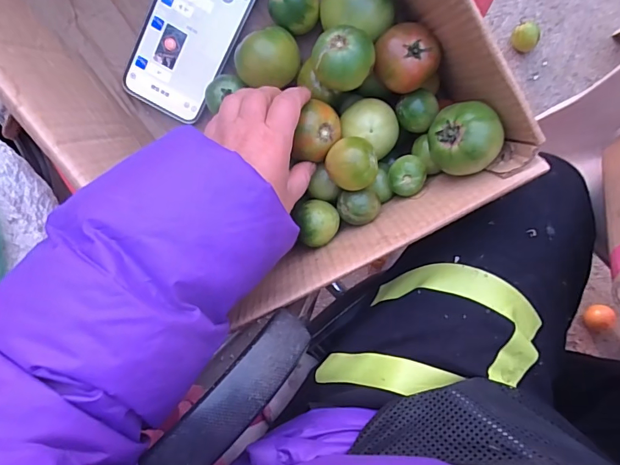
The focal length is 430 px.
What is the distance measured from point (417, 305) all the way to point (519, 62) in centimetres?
71.2

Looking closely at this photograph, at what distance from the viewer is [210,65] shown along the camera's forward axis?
411 mm

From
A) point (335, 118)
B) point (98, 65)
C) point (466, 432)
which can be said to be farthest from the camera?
point (98, 65)

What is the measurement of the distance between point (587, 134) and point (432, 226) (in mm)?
259

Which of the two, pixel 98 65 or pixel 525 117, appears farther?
pixel 98 65

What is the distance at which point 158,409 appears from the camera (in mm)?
264

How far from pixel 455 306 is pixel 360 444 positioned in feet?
0.446

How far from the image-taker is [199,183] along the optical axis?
262mm

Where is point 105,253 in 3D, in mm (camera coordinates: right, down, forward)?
(-119, 12, 248)

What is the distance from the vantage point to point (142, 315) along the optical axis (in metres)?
0.241

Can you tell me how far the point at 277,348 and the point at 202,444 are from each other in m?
0.079

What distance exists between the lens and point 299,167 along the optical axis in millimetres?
350

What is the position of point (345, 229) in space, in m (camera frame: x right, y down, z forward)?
(0.032, -0.003, 0.389)

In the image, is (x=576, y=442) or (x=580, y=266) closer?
(x=576, y=442)

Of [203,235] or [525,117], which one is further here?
[525,117]

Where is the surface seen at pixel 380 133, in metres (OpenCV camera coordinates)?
(0.061, -0.085, 0.366)

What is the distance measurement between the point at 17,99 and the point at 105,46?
0.143m

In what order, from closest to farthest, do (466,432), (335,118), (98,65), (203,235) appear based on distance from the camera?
(203,235), (466,432), (335,118), (98,65)

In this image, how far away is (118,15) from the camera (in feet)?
1.345

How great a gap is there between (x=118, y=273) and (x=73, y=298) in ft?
0.087

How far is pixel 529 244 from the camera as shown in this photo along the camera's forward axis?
1.233 ft

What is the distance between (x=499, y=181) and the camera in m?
0.327

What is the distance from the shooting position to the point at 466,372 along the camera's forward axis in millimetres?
352
